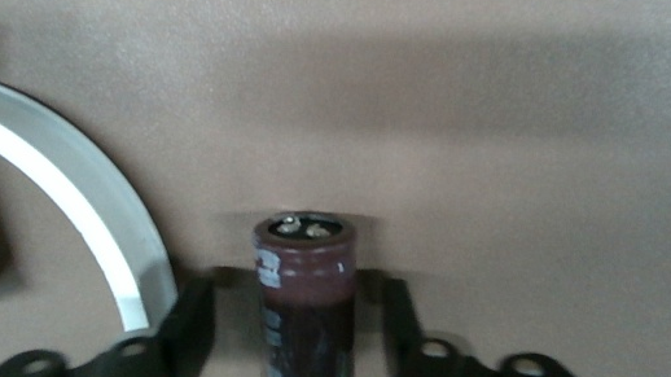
Centering the tool tip on the white curved bracket at (22,131) calls for a sideways translation of 7.4 centimetres to the left.
To bring the jaws onto the capacitor at (305,249) vertically in the wrist view, the gripper should travel 3.5 centimetres up.
The white curved bracket at (22,131) lies at roughly 13.8 centimetres from the camera.
The distance between the lens and the capacitor at (305,249) is 12.8 centimetres.
The arm's lateral step to align the jaws with the capacitor at (305,249) is 0.5 centimetres to the right.
